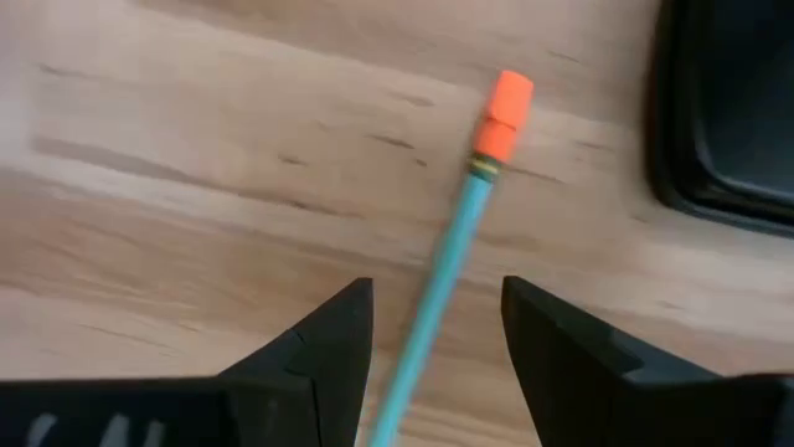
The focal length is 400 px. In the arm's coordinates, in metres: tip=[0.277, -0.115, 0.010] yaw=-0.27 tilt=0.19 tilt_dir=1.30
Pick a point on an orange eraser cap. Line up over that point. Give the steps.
Orange eraser cap: at (511, 97)
Going straight down, the gripper lands at: (438, 271)
Gap right in the image: about 0.020 m
Gap up in the image: about 0.053 m
Image right, in the arm's axes = (cos(yaw), sin(yaw)) = (cos(-0.27), sin(-0.27)) = (0.964, -0.267)
Image up, in the arm's axes = (-sin(yaw), cos(yaw)) = (0.267, 0.964)
Move = gap right * image right + gap up * image up = 0.020 * (0.964, -0.267) + 0.053 * (0.267, 0.964) = (0.033, 0.046) m
Target = tip + move = (0.277, -0.115) + (0.033, 0.046) = (0.310, -0.069) m
Length of the move = sqrt(0.033^2 + 0.046^2) = 0.057 m
Lined up before the move (within 0.02 m)? 0.057 >= 0.02, so no
